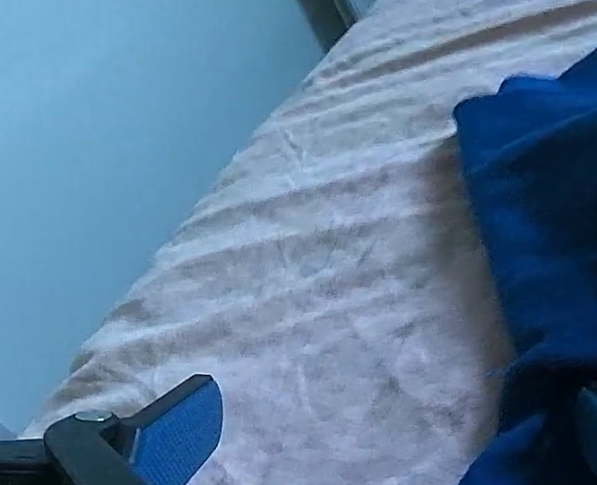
**Which is closer: the surface at (91, 373), the surface at (486, 374)?**
In the comparison between the surface at (91, 373) and the surface at (486, 374), the closer to the camera is the surface at (486, 374).

**Of the surface at (504, 461) and the surface at (464, 352), which is a longer way from the camera?**
Between the surface at (504, 461) and the surface at (464, 352), the object deeper in the scene is the surface at (464, 352).

**distance camera the surface at (549, 292)
Roughly is fine.**
The camera is separated from the surface at (549, 292) by 17 cm.

**please estimate depth for the surface at (429, 202)
Roughly is fine.**
The distance between the camera and the surface at (429, 202) comes out to 25 cm.

**Between the surface at (91, 373) and the surface at (464, 352), how far is it? Roughly is fine.**
The distance of the surface at (464, 352) from the surface at (91, 373) is about 16 cm.

